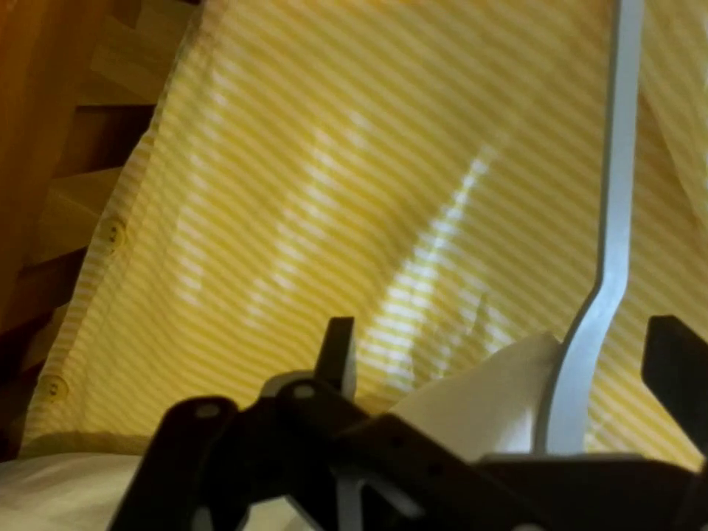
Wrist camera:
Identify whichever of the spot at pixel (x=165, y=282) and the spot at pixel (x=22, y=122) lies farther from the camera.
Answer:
the spot at pixel (x=165, y=282)
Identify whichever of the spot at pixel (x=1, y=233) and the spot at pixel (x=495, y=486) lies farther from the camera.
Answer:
the spot at pixel (x=1, y=233)
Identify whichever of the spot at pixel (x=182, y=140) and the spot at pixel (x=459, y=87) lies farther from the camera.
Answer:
the spot at pixel (x=182, y=140)
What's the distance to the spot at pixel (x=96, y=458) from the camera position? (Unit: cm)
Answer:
around 32.2 cm
